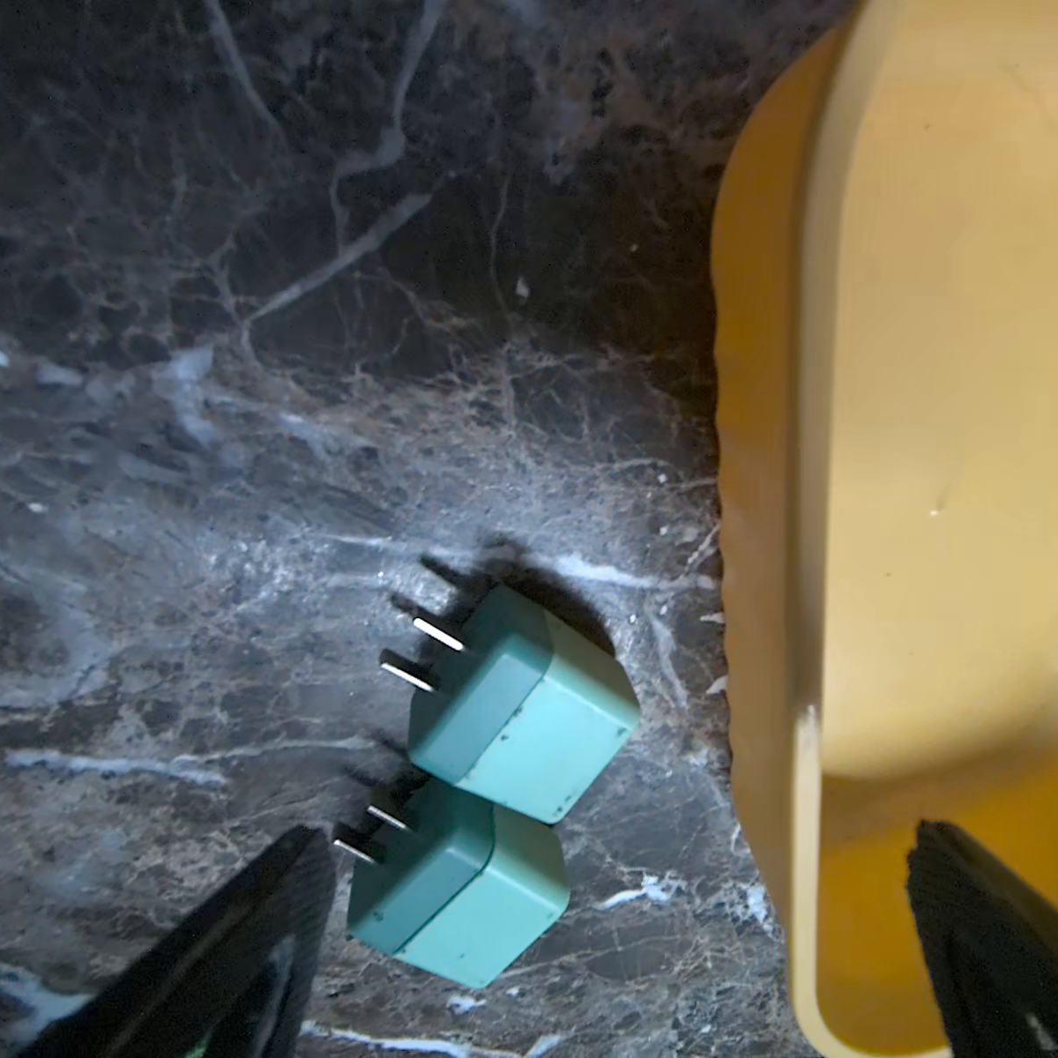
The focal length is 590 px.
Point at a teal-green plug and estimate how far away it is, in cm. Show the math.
Location: (523, 714)
Edge pixels: (439, 657), (600, 771)
Apparent span = sqrt((600 - 439)^2 + (771 - 657)^2) = 197 px
Actual span ≈ 4.9 cm
Distance = focal length * actual span / apparent span = 590 * 4.9 / 197 = 14.7 cm
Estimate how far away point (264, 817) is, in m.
0.164
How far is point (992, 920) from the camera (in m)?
0.075
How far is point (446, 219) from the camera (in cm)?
12.7
